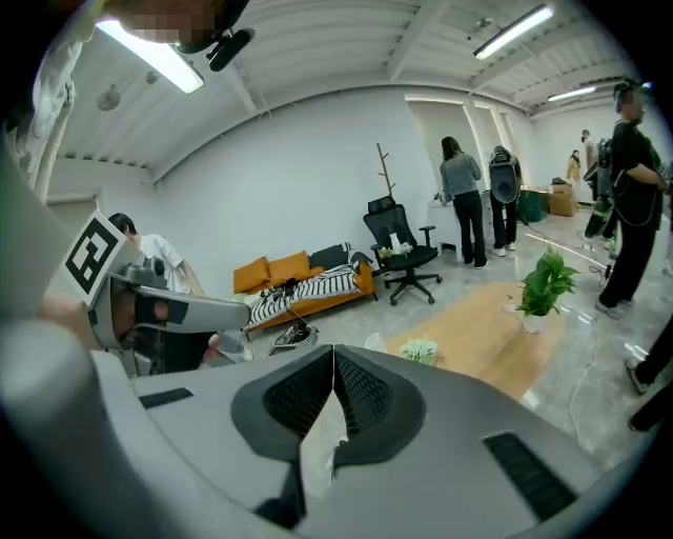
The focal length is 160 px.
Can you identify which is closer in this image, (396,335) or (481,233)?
(396,335)

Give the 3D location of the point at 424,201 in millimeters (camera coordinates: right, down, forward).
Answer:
(1327, -987, 2095)

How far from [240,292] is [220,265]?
23.41 inches

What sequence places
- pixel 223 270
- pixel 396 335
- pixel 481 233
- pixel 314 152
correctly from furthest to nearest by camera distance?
pixel 223 270, pixel 314 152, pixel 481 233, pixel 396 335

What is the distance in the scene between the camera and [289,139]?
5.663ft

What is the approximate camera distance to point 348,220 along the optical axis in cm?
209.8

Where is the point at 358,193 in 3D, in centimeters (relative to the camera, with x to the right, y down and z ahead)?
(30.5, -99.9, 200.5)

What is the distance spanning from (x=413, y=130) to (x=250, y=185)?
2.502 meters

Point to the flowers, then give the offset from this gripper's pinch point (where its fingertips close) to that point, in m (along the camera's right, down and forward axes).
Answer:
(417, 351), offset (0.293, 0.234, 0.371)

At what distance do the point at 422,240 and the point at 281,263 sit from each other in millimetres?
2083

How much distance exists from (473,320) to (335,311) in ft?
4.859

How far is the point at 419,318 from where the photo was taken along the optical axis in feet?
4.267

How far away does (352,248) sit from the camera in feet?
7.154

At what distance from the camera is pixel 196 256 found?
198.0cm

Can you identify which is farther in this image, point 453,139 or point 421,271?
point 421,271

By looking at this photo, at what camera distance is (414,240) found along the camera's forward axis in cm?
176.0

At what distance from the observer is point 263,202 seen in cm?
192.2

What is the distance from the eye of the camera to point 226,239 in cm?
198.6
